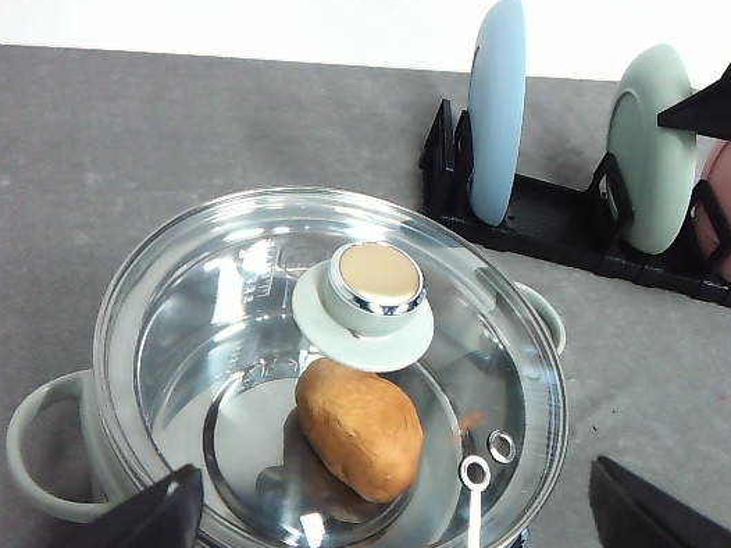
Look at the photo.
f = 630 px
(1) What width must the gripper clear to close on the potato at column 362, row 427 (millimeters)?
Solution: approx. 61 mm
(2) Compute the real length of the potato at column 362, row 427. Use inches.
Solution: approx. 3.5 in
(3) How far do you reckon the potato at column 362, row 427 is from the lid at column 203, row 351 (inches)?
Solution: approx. 4.3 in
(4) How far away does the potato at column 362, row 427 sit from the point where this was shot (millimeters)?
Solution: approx. 351 mm
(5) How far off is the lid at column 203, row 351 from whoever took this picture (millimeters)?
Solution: approx. 381 mm
